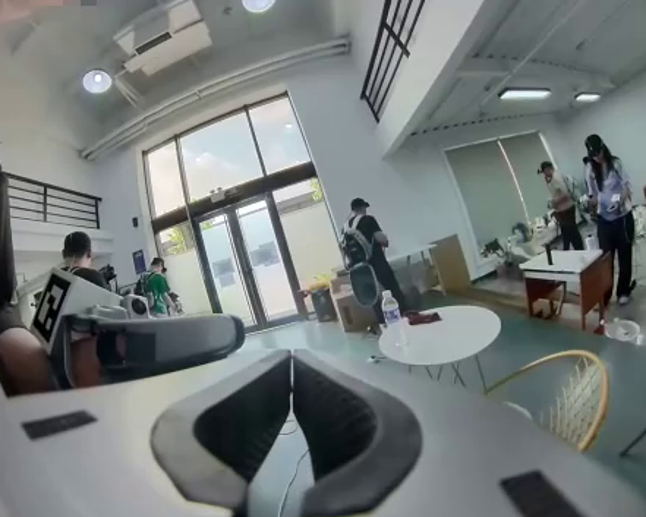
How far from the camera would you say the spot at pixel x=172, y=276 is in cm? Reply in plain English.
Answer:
Looks like 360 cm.
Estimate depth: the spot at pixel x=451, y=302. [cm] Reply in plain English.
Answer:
About 294 cm from the camera.
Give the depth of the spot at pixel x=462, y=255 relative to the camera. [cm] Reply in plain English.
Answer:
Estimated at 361 cm.
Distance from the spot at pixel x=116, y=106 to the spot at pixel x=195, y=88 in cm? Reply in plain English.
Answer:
Around 217 cm, point to point.
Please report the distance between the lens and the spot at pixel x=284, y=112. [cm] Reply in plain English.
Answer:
I'd estimate 370 cm.
